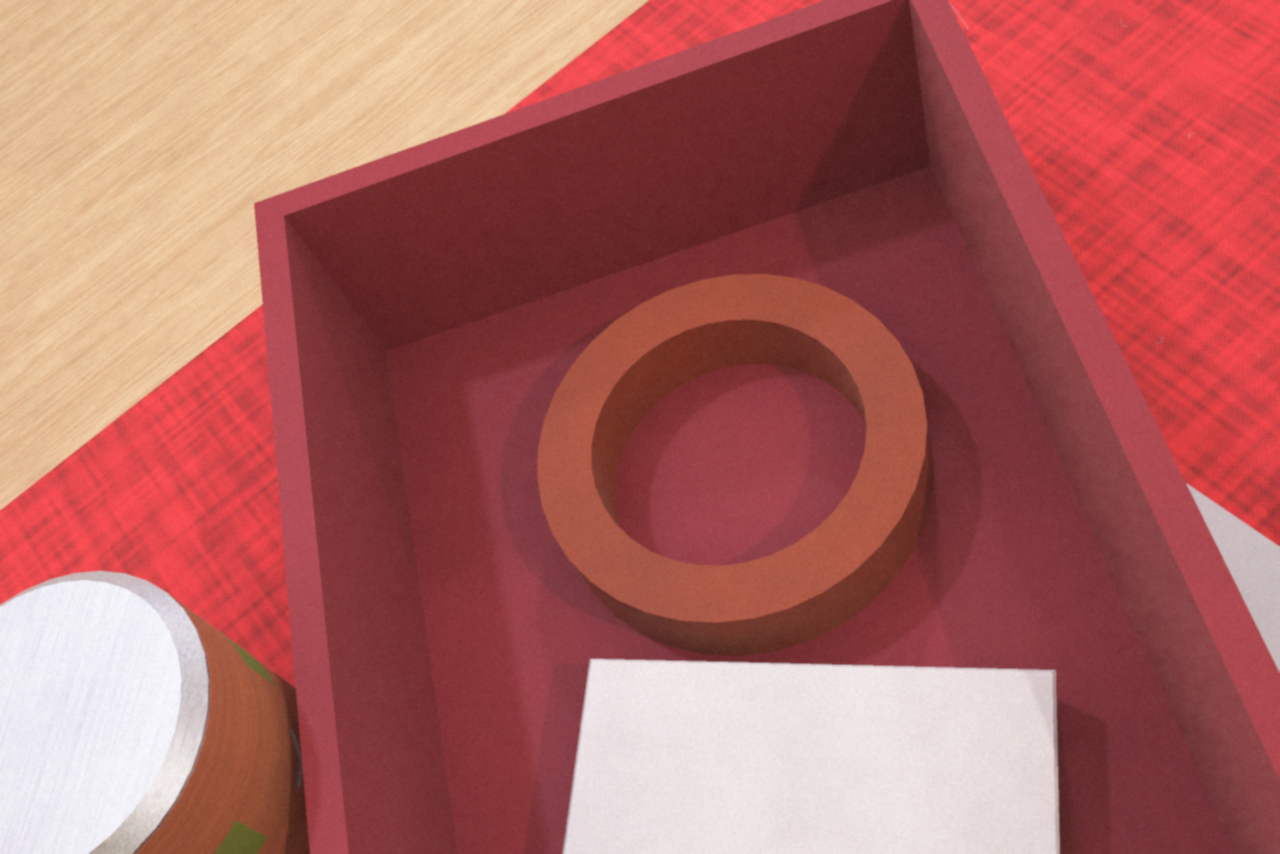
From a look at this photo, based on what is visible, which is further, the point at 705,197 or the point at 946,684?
the point at 705,197

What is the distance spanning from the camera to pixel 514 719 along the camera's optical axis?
1.281 ft

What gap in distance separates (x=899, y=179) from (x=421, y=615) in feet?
0.647

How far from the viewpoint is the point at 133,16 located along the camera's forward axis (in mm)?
1698

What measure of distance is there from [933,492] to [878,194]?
0.105m

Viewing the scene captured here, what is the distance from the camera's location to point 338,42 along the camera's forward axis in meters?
1.581

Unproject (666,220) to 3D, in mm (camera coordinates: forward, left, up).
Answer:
(442, -8, 63)

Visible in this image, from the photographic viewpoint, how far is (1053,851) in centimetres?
31.8

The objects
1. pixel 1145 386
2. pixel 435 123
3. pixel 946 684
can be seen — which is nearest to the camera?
pixel 946 684

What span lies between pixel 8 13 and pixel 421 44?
591 mm

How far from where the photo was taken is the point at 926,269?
1.405ft

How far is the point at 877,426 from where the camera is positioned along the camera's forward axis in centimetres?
37.9

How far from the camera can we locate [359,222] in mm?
414

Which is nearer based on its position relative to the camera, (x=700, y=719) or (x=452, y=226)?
(x=700, y=719)

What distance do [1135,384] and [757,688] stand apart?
0.116 meters

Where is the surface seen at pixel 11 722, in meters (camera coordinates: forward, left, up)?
(0.303, 0.133, -0.062)

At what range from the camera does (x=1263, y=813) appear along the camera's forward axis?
28.8 centimetres

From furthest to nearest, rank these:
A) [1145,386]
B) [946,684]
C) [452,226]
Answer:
1. [452,226]
2. [1145,386]
3. [946,684]

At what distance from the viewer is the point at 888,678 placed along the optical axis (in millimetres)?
347

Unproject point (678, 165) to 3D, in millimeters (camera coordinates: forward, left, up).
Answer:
(423, -11, 77)

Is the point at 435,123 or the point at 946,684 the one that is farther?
the point at 435,123

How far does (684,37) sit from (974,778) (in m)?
0.287

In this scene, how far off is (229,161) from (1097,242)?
1.268 m
